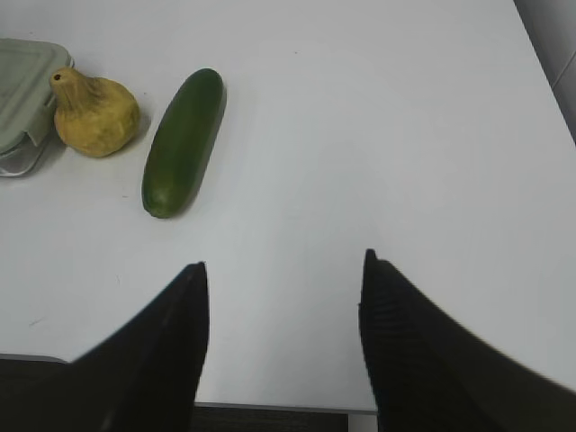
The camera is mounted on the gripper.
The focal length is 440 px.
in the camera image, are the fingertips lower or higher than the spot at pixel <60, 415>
higher
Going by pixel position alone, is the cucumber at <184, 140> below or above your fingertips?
above
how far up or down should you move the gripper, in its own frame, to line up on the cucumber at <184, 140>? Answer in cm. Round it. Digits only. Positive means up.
-4
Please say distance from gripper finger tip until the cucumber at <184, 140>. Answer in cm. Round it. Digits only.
31
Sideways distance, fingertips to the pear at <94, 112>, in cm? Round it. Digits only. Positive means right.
-16
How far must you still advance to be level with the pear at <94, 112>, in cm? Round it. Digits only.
29
